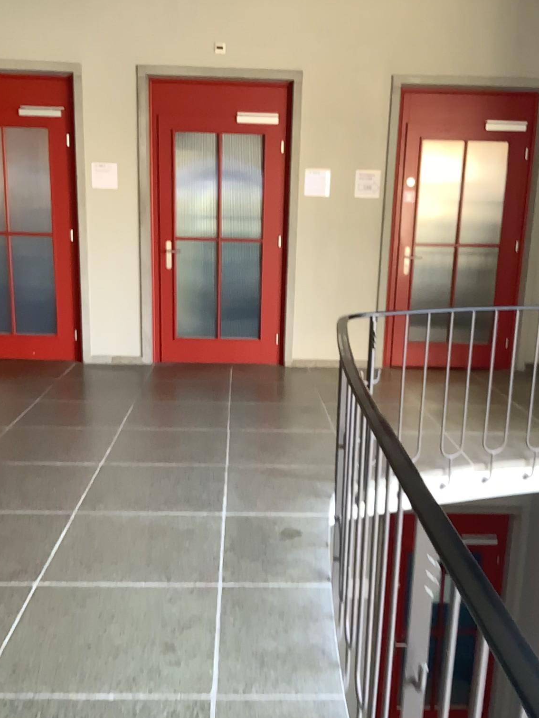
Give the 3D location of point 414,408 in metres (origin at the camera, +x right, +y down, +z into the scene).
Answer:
(0.85, 0.29, 4.44)

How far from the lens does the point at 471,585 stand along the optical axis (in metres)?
1.18

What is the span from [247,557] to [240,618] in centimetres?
48

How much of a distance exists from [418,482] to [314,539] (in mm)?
1839

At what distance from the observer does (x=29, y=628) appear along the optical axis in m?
2.56

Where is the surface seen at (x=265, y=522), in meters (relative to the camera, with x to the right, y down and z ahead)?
(-0.02, 0.75, 3.49)

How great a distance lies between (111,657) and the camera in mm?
2412

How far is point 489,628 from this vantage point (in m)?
1.06

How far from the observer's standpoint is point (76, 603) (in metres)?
2.73

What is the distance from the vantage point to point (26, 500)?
12.0 ft

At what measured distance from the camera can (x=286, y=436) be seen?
472 centimetres

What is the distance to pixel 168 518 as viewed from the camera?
350cm

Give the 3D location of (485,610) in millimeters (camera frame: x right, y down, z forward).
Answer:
(312, 364, 1088)

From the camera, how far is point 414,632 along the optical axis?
1438 mm
